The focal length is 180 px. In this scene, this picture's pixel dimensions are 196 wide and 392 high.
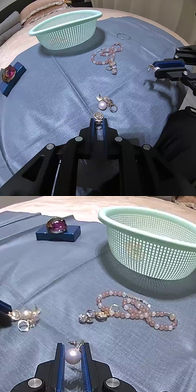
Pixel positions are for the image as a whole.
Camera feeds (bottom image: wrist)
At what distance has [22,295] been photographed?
21.7cm

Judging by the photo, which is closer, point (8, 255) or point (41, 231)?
point (8, 255)

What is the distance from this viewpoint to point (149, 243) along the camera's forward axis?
214 millimetres

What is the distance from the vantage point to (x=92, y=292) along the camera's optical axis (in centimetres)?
23.3

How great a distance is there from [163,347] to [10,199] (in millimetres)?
2159

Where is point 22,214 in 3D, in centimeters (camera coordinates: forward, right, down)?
(54.8, -25.7, -28.8)

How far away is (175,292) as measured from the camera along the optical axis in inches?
9.75

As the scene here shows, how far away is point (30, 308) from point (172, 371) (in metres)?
0.172

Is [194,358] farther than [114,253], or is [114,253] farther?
[114,253]

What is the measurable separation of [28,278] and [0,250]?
139 mm

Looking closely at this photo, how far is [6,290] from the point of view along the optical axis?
224 millimetres

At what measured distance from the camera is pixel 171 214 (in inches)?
13.37

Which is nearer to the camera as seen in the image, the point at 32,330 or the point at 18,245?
the point at 32,330

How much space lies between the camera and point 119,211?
1.086ft

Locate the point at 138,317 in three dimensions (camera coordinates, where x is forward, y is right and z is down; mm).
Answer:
(204, 47, 26)

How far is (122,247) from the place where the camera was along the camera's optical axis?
0.836ft

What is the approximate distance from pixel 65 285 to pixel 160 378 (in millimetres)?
166
